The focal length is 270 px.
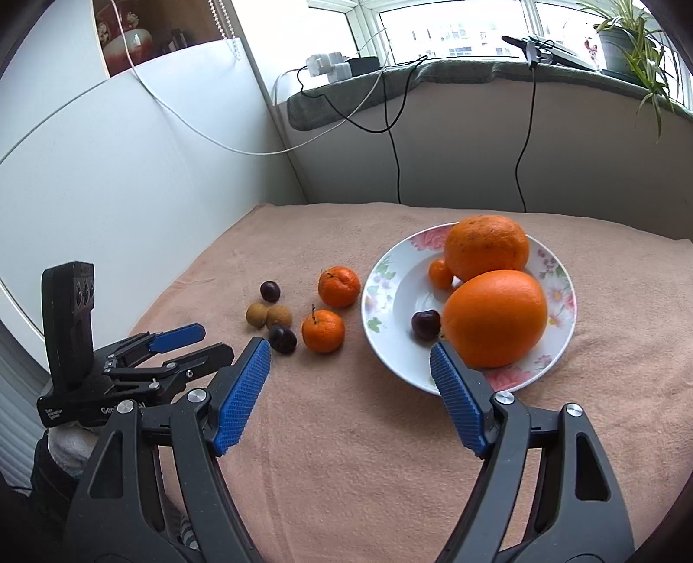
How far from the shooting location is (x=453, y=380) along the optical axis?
0.09 metres

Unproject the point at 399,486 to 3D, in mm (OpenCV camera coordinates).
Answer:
(32, 134, 127)

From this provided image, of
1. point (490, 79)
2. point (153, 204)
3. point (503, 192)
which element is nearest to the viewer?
point (490, 79)

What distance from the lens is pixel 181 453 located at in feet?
0.15

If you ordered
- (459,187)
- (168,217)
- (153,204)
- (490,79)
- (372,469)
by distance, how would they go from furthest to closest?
(459,187) → (168,217) → (153,204) → (490,79) → (372,469)

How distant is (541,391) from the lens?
139 mm

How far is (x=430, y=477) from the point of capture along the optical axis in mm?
125

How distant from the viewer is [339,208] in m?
0.42

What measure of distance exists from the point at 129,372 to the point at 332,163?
528 mm

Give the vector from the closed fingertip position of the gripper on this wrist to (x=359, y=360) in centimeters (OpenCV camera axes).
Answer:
(0.8, 3.5, 8.2)

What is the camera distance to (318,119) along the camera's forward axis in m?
0.48

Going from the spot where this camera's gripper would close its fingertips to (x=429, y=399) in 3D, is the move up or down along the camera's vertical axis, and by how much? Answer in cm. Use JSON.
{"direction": "down", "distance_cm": 5.2}

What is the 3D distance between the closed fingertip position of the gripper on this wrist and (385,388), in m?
0.08

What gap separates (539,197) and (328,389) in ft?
1.47

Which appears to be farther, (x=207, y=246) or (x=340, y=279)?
(x=207, y=246)

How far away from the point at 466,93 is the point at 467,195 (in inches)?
7.34

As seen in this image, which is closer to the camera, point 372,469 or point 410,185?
point 372,469

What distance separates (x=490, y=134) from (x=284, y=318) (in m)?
0.41

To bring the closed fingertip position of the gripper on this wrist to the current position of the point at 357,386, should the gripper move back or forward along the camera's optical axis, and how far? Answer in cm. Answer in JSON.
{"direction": "forward", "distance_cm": 6.4}

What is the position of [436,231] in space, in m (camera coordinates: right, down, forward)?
(0.089, -0.043, 0.258)

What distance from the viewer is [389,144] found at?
44.7 centimetres

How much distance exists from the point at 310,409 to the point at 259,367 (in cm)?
10.9

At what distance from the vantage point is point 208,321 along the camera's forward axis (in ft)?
0.99

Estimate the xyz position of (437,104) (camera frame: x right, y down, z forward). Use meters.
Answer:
(0.146, -0.277, 0.355)

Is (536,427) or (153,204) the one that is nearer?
(536,427)

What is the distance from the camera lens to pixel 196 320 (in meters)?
0.31

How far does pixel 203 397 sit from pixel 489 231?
7.60 inches
